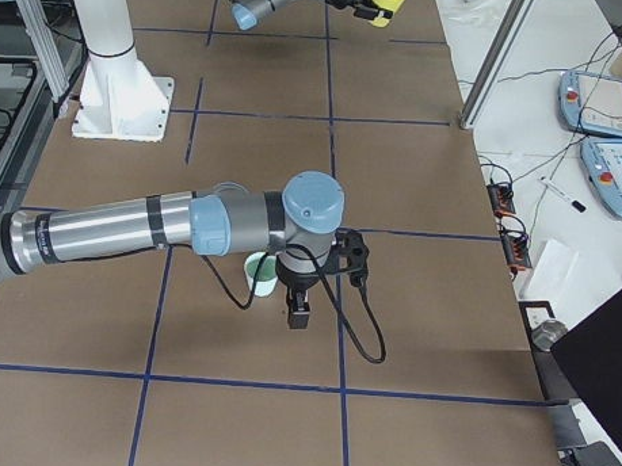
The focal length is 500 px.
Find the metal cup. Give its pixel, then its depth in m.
(548, 331), 1.098 m
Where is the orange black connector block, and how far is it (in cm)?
(514, 235), 129.4 cm
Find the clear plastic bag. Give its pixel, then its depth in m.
(465, 0), 1.960 m
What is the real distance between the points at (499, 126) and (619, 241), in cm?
48.5
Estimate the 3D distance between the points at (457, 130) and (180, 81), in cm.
83.6
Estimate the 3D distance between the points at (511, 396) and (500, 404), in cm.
3.1
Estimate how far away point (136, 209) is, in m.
0.737
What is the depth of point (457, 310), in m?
1.112
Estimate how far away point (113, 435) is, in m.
0.958
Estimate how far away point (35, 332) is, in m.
1.080
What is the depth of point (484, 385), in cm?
101.3
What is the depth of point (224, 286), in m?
1.143
